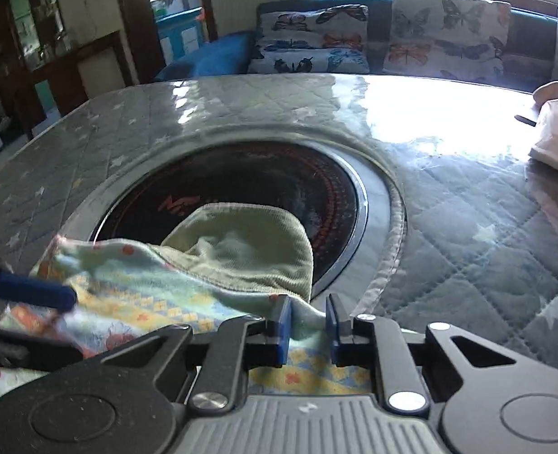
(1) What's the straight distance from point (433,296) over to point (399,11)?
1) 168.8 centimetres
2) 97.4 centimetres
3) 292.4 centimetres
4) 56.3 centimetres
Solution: 1) 168.8 centimetres
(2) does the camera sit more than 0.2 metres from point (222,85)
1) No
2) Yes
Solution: 2) Yes
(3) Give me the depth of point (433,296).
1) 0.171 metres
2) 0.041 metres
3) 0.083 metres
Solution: 1) 0.171 metres
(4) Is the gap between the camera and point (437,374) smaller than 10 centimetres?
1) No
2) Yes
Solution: 2) Yes
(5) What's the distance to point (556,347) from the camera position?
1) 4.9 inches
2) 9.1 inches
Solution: 1) 4.9 inches
